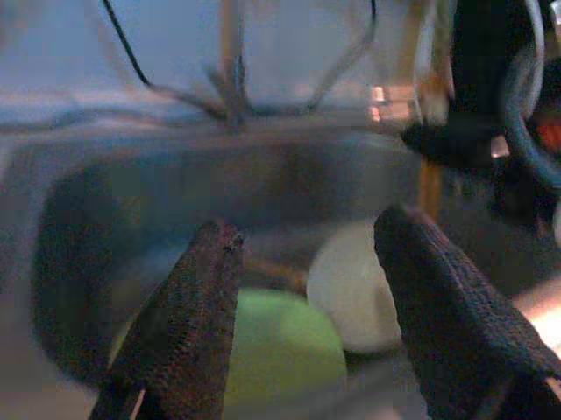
Depth-wise, which is further back, the surface at x=104, y=147 or the surface at x=210, y=119?
surface at x=210, y=119
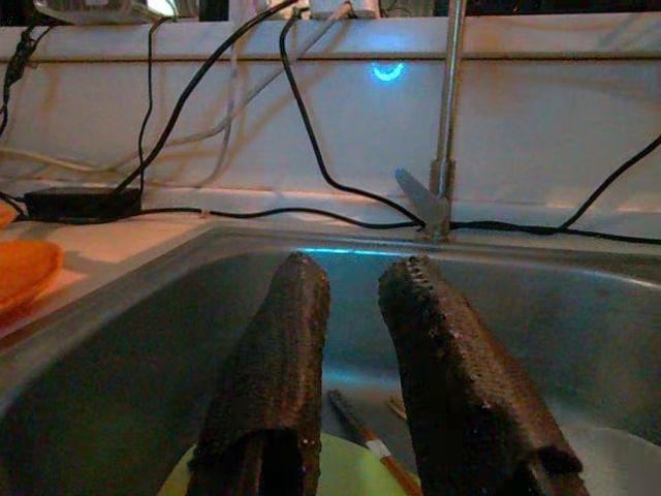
Depth-wise, which is further back, the surface at x=275, y=241 or the surface at x=322, y=301?
surface at x=275, y=241
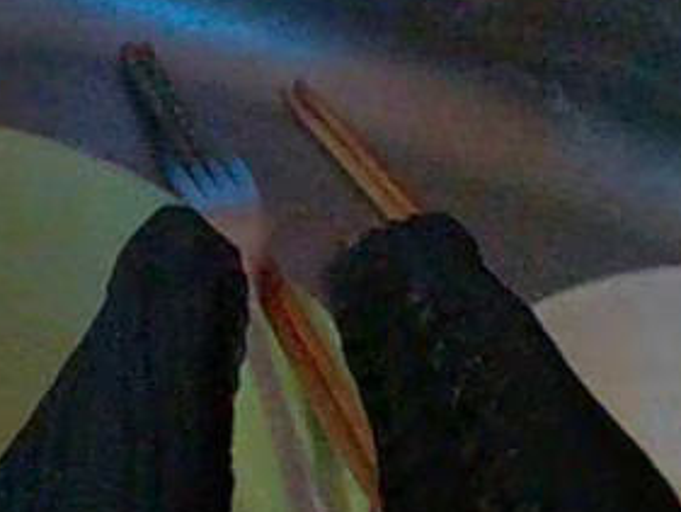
Depth-wise, which is further back, the surface at x=352, y=103 or the surface at x=454, y=406?
surface at x=352, y=103
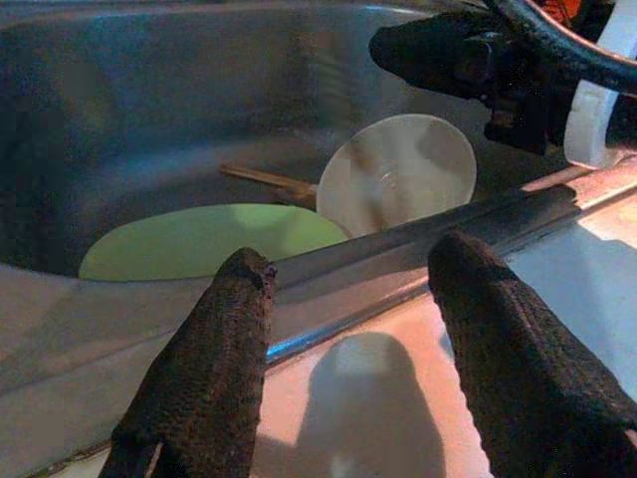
Depth-wise, which is further back, the surface at x=44, y=390 or the surface at x=273, y=179?
surface at x=273, y=179
